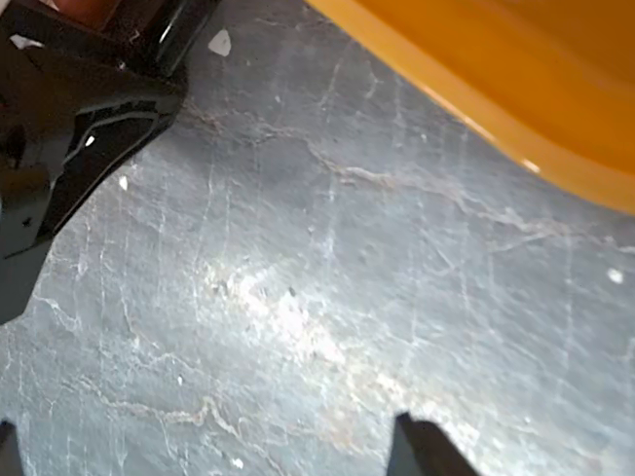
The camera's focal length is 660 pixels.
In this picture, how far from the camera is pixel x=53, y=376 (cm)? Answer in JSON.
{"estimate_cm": 26.6}
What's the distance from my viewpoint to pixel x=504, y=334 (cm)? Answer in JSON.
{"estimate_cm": 19.2}
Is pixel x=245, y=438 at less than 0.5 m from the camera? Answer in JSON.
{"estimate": true}
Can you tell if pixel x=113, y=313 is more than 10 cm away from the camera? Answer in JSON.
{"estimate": true}
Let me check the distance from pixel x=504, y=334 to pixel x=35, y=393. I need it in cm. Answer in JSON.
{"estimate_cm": 18.7}
